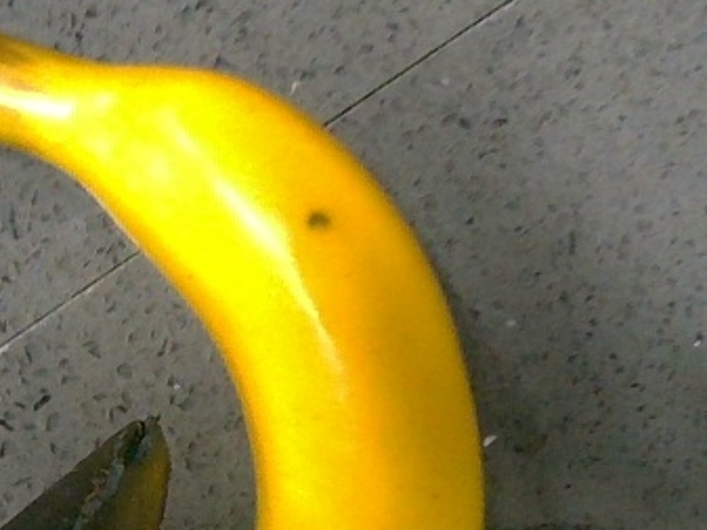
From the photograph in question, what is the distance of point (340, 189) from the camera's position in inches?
4.71

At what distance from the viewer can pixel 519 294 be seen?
177mm

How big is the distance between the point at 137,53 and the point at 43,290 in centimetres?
4.6

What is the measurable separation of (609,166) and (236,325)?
0.340 ft

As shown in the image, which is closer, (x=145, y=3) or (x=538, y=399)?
(x=145, y=3)

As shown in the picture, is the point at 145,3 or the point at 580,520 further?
the point at 580,520

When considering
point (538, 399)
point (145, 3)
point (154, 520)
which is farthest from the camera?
point (538, 399)

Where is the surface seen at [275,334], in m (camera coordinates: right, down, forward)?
(-0.010, 0.009, 0.115)

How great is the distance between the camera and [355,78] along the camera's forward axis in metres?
0.167

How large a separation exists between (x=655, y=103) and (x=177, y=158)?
12.0cm

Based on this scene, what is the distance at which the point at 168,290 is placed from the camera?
157mm

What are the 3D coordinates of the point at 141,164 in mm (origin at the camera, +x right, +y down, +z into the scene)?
(-29, -14, 118)

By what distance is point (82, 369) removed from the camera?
0.153 meters

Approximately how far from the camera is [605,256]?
18.3 centimetres

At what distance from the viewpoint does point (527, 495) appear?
6.89 inches

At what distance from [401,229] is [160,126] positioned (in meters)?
0.038

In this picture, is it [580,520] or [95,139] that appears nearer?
[95,139]

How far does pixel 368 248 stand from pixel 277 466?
33 mm

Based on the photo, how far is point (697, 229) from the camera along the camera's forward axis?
190mm

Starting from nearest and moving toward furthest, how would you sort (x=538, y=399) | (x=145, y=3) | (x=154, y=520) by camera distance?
1. (x=154, y=520)
2. (x=145, y=3)
3. (x=538, y=399)

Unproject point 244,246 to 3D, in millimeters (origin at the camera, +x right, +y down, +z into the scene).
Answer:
(-15, -3, 115)

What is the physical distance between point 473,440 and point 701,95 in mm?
113

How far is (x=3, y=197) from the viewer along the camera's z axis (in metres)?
0.150
